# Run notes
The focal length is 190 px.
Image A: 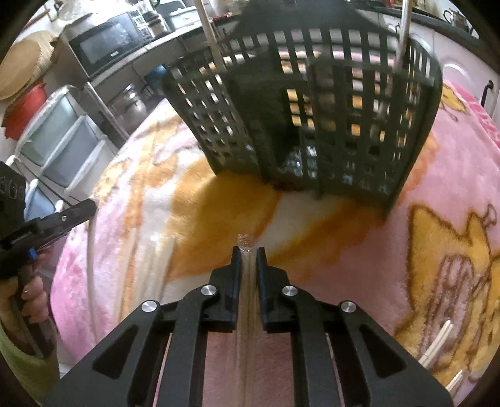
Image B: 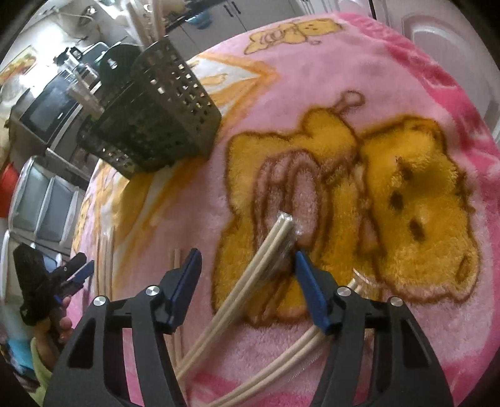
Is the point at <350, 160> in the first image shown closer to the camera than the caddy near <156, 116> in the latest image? Yes.
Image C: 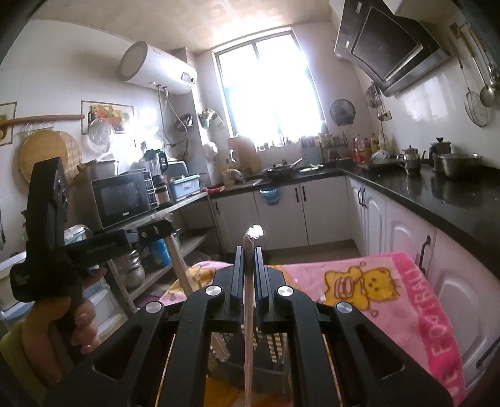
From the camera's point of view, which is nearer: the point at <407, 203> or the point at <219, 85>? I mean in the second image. The point at <407, 203>.
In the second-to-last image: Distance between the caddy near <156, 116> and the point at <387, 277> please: Approximately 21.2 centimeters.
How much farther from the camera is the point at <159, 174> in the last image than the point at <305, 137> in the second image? 113.9 centimeters.
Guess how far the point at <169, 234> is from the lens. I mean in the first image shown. Approximately 17.9 centimeters.
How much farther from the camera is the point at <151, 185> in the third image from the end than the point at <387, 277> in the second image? 14.9 centimeters.
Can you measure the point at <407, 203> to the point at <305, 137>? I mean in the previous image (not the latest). Approximately 9.5 centimeters.
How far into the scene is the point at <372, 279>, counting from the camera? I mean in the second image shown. Approximately 8.9 centimeters.
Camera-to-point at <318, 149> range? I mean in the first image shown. Approximately 11.8 centimeters.
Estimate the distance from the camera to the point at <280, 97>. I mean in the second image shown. Approximately 18.1 centimeters.
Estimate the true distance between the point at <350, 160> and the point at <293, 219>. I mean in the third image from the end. Approximately 6.4 centimeters.
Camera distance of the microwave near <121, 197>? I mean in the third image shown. Approximately 92.4 centimeters.
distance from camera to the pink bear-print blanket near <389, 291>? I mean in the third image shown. Approximately 34.5 centimeters.
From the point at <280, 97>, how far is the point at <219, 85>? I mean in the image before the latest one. Approximately 13.1 centimeters.
